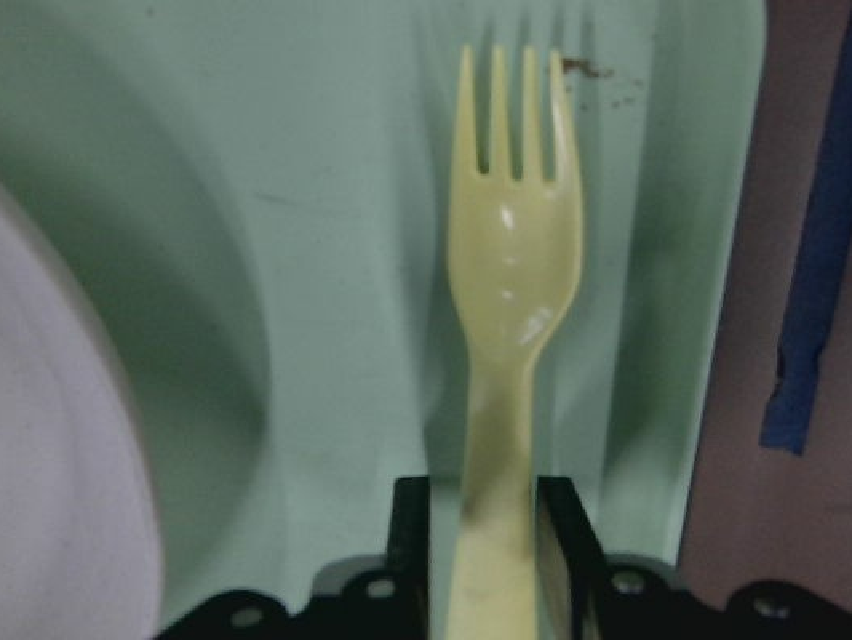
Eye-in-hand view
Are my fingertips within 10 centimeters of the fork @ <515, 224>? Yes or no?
Yes
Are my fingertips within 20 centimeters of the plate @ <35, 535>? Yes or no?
Yes
